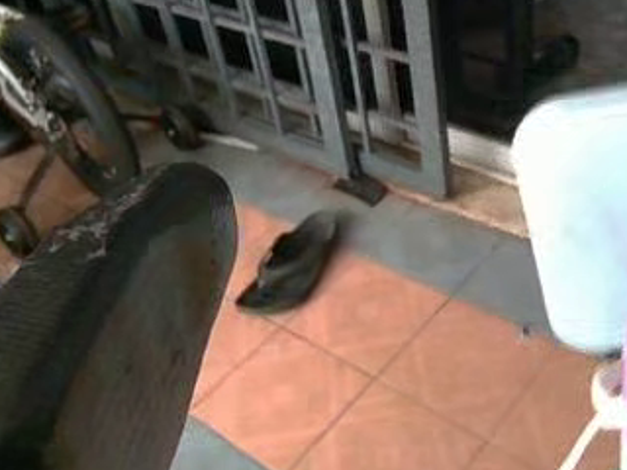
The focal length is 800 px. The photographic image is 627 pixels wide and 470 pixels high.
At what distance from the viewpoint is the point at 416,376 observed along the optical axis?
110.4cm

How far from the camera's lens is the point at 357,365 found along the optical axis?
1.14 meters

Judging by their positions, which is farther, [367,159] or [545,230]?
[367,159]

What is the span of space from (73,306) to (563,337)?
496 millimetres

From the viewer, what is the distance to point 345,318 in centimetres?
120.7

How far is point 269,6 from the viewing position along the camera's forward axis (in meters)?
1.37

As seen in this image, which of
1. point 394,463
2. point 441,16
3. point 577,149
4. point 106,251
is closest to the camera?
point 106,251

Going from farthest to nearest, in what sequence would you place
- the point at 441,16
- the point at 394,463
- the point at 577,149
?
the point at 441,16
the point at 394,463
the point at 577,149

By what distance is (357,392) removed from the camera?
110.8cm

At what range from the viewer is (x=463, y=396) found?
1.06 meters

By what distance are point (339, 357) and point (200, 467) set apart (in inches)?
9.10

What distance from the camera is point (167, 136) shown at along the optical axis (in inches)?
63.73

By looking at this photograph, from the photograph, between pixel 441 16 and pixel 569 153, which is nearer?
pixel 569 153

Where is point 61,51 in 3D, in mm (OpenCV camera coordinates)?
(-400, -296, 1323)

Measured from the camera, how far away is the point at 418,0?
3.684 ft

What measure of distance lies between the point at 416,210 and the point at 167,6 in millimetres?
621

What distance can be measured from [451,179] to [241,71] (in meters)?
0.46

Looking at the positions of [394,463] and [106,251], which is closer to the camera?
[106,251]

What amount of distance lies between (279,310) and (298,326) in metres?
0.04

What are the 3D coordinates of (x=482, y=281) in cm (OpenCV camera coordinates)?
(26.0, 7.1, 120.2)

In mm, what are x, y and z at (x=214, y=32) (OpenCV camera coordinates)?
(-179, -372, 1469)

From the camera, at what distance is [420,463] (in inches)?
39.97

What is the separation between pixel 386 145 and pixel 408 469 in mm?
599
